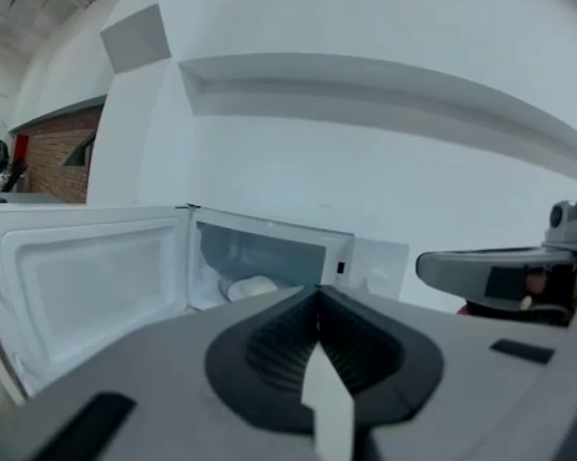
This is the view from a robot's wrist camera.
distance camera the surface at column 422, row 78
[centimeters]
37.9
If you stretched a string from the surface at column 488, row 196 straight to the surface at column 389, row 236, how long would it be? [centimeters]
41.1
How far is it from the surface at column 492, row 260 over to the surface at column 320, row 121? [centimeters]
63.5
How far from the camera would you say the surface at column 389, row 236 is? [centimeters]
58.8
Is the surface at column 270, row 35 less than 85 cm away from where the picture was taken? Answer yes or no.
Yes.
